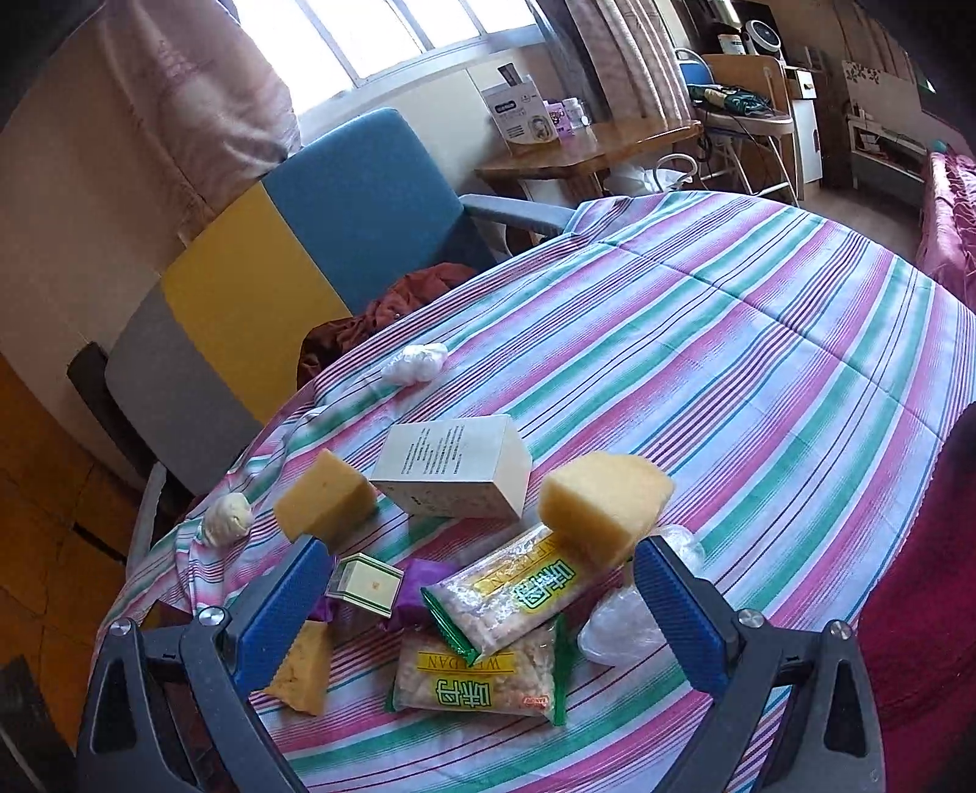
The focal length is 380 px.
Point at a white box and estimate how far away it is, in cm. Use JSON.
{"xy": [454, 466], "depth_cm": 22.9}
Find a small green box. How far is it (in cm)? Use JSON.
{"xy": [365, 582], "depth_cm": 19.6}
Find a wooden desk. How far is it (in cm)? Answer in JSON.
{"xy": [585, 152], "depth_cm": 67.8}
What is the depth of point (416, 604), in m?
0.19
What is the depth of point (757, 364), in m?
0.23
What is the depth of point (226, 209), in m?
0.66
